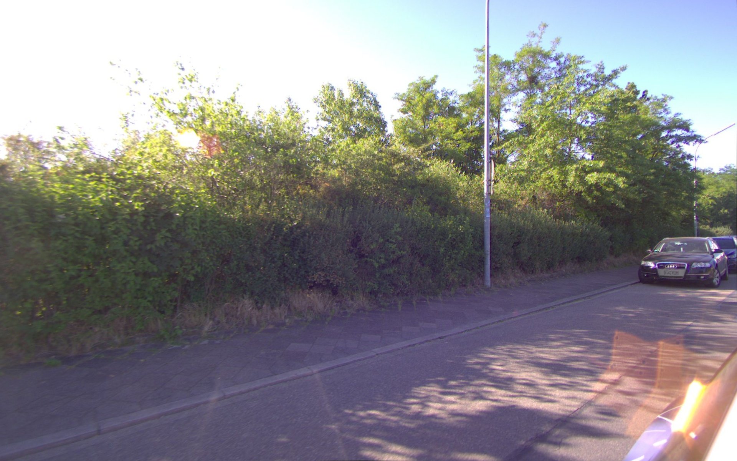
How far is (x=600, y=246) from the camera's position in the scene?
1542cm

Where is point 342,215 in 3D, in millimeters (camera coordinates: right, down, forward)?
(-445, -213, 7860)

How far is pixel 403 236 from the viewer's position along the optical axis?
811cm

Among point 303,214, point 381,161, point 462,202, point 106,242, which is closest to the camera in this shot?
point 106,242

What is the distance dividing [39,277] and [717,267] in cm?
1522

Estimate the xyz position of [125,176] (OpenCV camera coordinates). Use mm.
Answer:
(-3295, -665, 5269)

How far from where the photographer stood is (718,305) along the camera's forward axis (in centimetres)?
784

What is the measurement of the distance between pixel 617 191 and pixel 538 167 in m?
3.36

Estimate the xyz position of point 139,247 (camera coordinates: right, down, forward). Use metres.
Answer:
(-2.98, 0.27, 5.08)

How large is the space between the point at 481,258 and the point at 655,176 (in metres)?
12.2

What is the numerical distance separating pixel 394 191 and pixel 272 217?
4.02 m

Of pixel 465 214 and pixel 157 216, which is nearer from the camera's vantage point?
pixel 157 216

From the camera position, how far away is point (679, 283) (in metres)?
11.5

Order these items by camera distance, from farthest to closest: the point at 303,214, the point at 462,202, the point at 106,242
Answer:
the point at 462,202
the point at 303,214
the point at 106,242

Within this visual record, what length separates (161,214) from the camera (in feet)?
18.8

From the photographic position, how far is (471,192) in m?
11.0

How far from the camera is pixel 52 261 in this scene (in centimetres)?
451

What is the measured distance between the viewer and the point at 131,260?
4973 mm

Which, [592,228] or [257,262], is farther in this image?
[592,228]

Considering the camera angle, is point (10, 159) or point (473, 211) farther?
point (473, 211)

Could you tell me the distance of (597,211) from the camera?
15513 mm

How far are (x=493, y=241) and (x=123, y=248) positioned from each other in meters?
8.69

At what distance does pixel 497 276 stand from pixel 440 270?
2.57 meters
